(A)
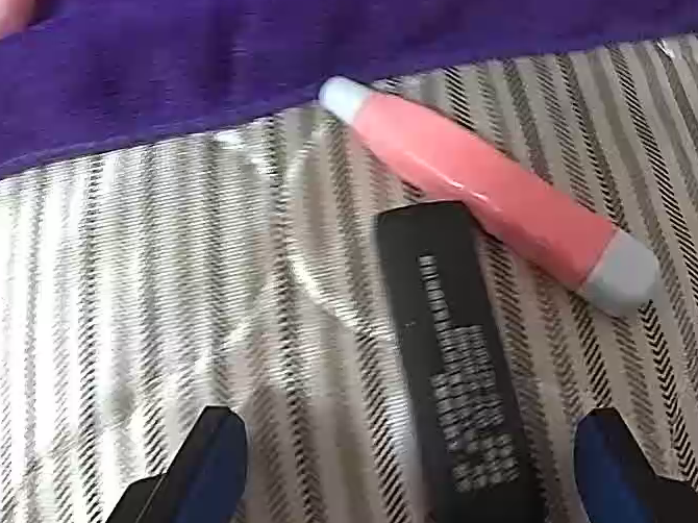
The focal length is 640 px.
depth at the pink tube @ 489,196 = 5.4 inches.
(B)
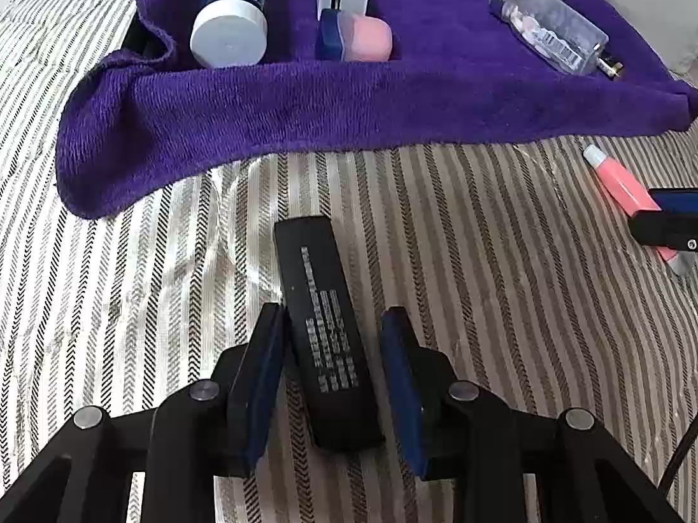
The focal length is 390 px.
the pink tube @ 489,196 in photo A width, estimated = 0.6 inches.
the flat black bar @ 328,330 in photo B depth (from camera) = 4.5 inches.
